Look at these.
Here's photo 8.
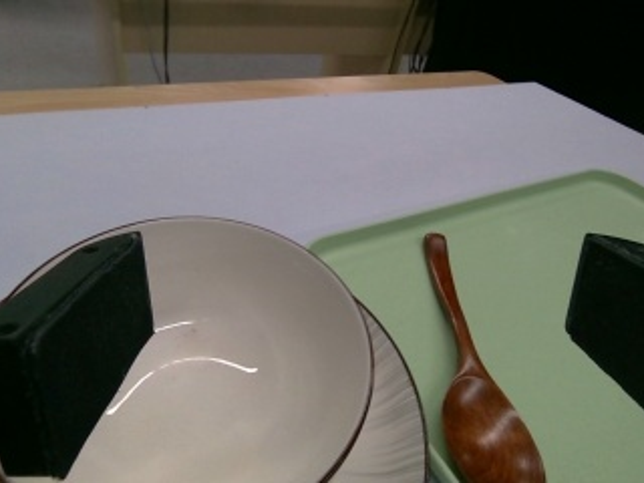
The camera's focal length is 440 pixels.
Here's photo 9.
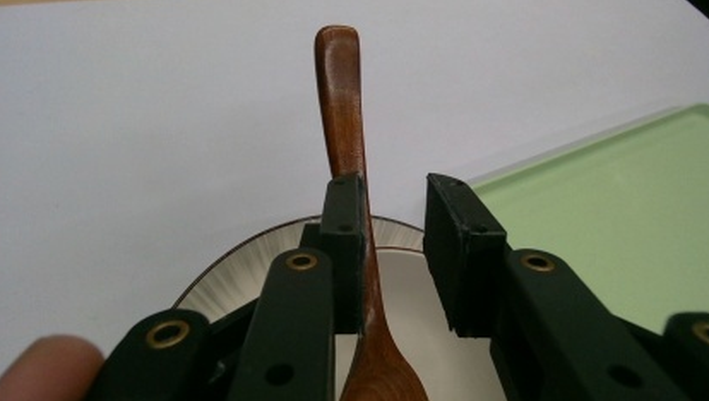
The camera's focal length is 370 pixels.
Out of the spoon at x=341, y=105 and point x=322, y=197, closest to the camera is the spoon at x=341, y=105.
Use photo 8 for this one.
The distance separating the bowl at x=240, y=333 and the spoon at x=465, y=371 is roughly 11.5 cm.
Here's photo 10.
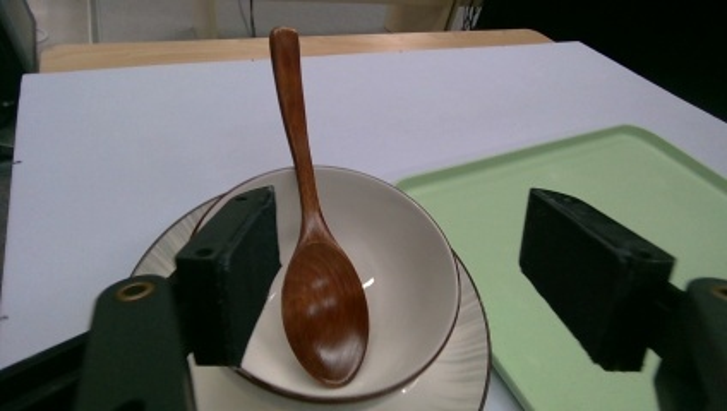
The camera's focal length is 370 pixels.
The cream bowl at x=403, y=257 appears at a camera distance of 19.4 cm.
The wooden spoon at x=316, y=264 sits 17.7 cm from the camera.
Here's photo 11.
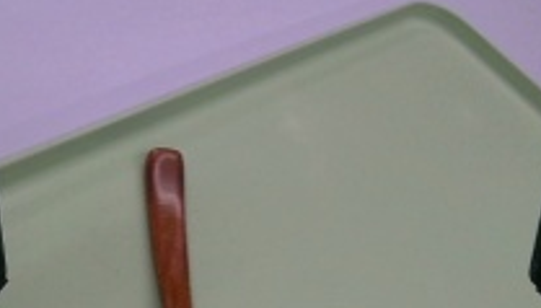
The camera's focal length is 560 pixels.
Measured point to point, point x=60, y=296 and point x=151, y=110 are 8.8 cm apart.
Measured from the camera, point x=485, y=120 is 35.9 cm away.
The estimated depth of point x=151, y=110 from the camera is 23.6 cm.
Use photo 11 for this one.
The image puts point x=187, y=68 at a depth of 27.8 cm.
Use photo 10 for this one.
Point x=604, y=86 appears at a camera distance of 54.4 cm.
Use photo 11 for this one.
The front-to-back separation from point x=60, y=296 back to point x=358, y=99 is 13.4 cm.
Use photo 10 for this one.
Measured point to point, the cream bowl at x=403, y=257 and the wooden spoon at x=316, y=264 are 4.7 cm apart.
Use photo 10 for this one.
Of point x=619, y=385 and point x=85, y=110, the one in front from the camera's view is point x=619, y=385.
